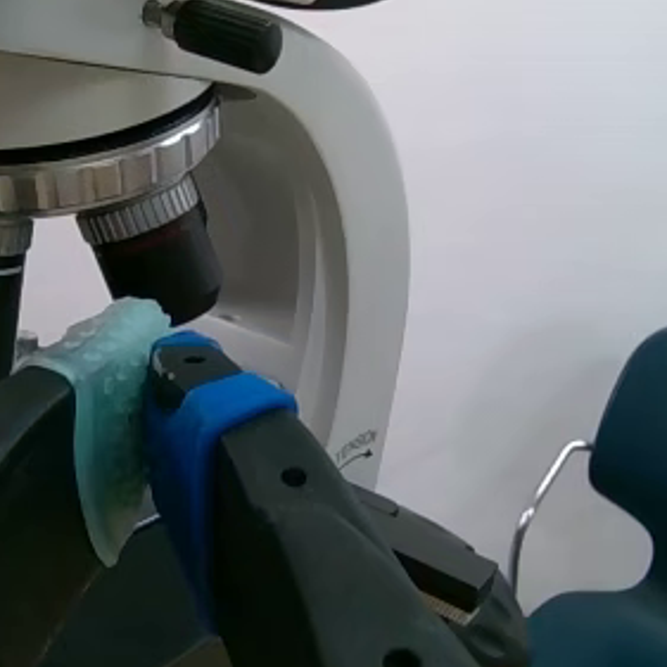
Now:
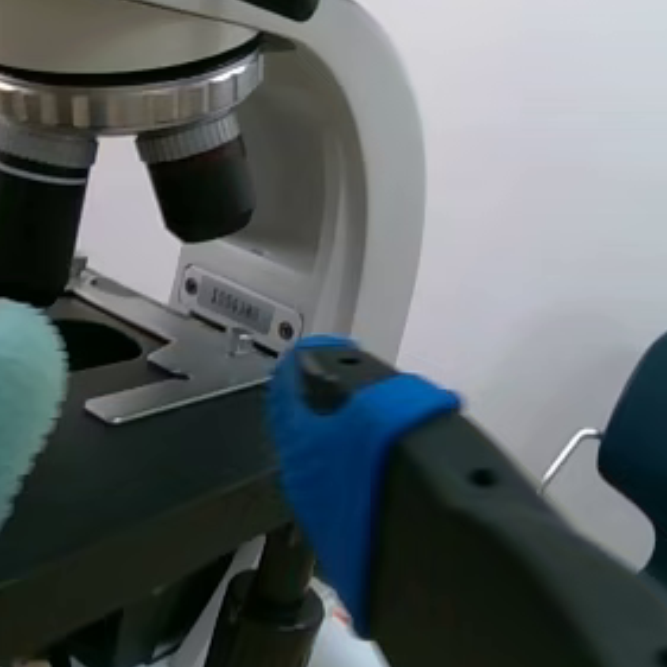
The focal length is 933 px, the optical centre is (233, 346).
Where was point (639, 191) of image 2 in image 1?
[609, 196]
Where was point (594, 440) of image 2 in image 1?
[584, 452]
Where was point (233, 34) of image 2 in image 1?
[182, 89]
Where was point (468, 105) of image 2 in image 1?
[430, 121]
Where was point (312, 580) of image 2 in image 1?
out of view
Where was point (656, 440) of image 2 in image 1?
[646, 448]
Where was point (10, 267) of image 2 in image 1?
out of view
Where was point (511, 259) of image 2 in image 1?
[485, 274]
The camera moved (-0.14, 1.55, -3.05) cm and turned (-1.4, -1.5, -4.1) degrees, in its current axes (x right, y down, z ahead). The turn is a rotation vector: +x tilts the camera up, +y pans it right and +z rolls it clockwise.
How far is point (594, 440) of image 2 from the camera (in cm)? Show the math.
Same point in image 1: (584, 452)
Lens distortion: small
With the camera's turn undone = (584, 452) rotated by (1.4, 1.5, 4.1) degrees = (603, 456)
Disparity in y = 456 - 440 = 16 px
Pixels from centre = 456 - 346 = 110 px
Depth = (focal length * move down - pixels from centre * move ahead) / disparity = (933 * 1.55 - 110 * (-3.05)) / 16 = (1446.15 - (-335.5)) / 16 = 1781.65 / 16 = 111.4 cm
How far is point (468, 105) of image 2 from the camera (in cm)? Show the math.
Same point in image 1: (430, 121)
Lens distortion: small
With the camera's turn undone = (430, 121) rotated by (1.4, 1.5, 4.1) degrees = (474, 111)
Disparity in x = 474 - 468 = 6 px, too small to triangulate
Depth by eye ≈ 108.7 cm
